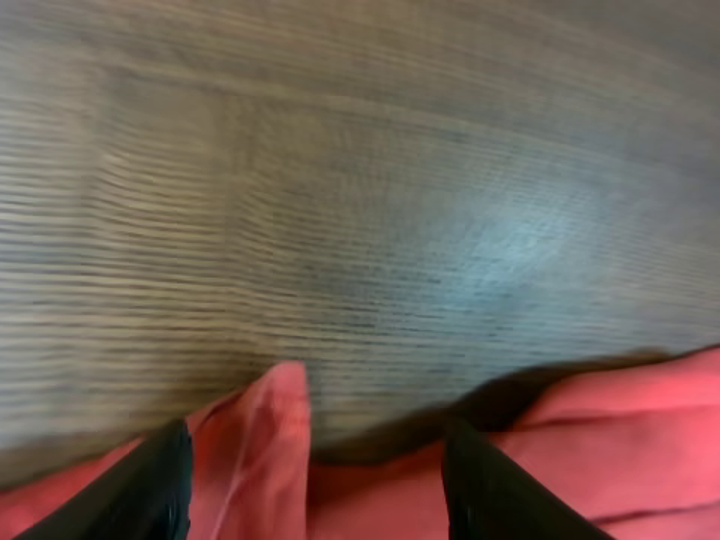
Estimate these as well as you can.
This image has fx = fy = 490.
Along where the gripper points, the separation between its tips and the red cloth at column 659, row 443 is 2.4 in.
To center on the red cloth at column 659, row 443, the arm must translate right.
